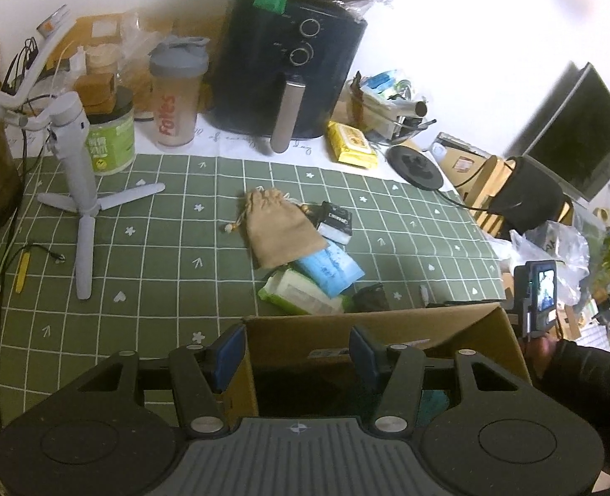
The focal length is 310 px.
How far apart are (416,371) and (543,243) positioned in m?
0.883

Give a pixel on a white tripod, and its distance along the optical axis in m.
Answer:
[78, 190], 0.298 m

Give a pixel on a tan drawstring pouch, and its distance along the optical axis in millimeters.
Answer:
[277, 229], 429 millimeters

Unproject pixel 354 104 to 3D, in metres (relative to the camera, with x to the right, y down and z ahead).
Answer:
(0.113, -0.326, 0.650)

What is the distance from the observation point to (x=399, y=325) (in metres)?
0.241

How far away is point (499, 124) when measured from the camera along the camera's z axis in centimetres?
102.5

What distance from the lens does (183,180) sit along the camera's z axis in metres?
0.462

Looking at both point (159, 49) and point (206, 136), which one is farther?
point (206, 136)

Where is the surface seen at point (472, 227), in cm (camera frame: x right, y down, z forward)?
(39.2, -5.1, 65.1)

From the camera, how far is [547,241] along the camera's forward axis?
0.679 m

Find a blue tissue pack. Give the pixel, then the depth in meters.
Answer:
(327, 268), 0.409 meters

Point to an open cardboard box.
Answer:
(378, 333)

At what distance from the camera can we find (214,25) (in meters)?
0.622

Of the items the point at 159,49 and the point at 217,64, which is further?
the point at 217,64

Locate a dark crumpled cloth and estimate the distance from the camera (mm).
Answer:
(369, 297), 398 mm

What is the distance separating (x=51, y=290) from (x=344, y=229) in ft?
1.350

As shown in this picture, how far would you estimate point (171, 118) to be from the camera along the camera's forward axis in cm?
43.5

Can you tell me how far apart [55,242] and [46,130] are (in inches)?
11.95

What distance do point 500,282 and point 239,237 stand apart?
21.15 inches

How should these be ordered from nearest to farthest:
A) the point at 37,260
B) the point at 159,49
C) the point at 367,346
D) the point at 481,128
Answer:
the point at 367,346, the point at 37,260, the point at 159,49, the point at 481,128

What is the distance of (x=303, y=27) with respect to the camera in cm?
39.9

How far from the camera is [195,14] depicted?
0.597 meters

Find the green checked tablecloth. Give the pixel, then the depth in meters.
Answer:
[166,241], 0.387 meters
